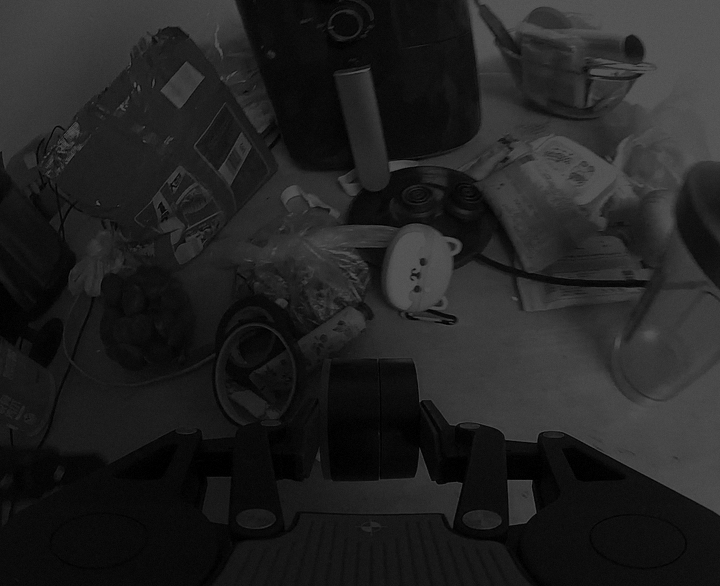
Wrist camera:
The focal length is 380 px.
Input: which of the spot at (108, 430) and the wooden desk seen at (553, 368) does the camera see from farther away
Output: Of the spot at (108, 430) and the wooden desk seen at (553, 368), the camera is farther from the spot at (108, 430).
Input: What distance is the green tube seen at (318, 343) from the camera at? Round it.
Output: From the lens, the green tube seen at (318, 343) is about 12 inches away.
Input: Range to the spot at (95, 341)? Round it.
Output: From where the picture was taken, the spot at (95, 341) is about 15 inches away.
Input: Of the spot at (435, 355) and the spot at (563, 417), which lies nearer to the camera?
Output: Checking the spot at (435, 355) against the spot at (563, 417), the one with less depth is the spot at (563, 417).
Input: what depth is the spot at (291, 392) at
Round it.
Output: As far as I can tell, the spot at (291, 392) is 11 inches from the camera.
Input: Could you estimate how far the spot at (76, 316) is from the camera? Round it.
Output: From the lens, the spot at (76, 316) is about 17 inches away.
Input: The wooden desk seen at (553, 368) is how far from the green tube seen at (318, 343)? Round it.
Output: The distance of the green tube seen at (318, 343) from the wooden desk seen at (553, 368) is about 7 inches.
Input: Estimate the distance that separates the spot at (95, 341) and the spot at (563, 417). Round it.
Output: In the real scene, the spot at (95, 341) and the spot at (563, 417) are separated by 20 inches, point to point.
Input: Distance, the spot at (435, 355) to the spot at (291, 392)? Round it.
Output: The direct distance between the spot at (435, 355) and the spot at (291, 392) works out to 4 inches.
